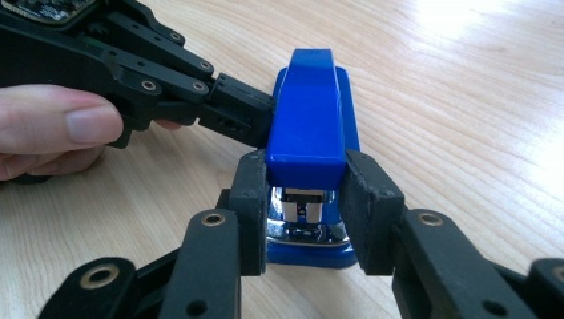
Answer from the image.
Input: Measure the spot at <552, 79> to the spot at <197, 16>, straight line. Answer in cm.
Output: 29.2 cm
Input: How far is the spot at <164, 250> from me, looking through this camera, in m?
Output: 0.137 m
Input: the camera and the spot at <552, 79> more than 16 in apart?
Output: no
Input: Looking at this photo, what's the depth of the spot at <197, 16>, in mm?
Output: 282 mm
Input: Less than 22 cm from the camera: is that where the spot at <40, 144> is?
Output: yes
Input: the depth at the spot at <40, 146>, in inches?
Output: 4.0 in
